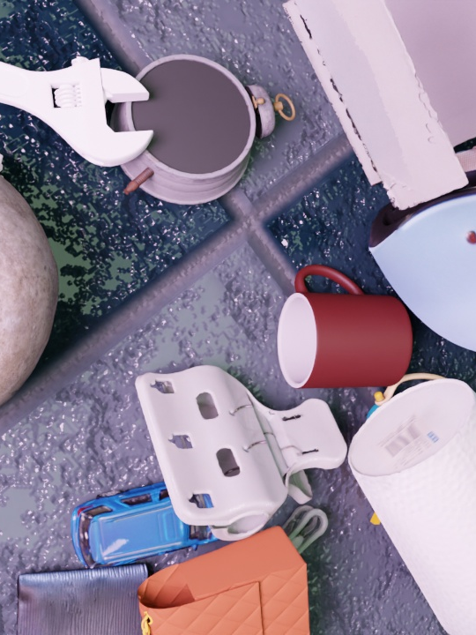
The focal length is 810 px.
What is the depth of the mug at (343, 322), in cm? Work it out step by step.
Edge pixels: (277, 328), (412, 327)
True size ≈ 10.6 cm
Size in pixels = √((412 - 277)² + (328 - 327)²) = 135 px
Distance from the camera = focal length · true size / size in pixels = 810 · 10.6 / 135 = 63.6 cm
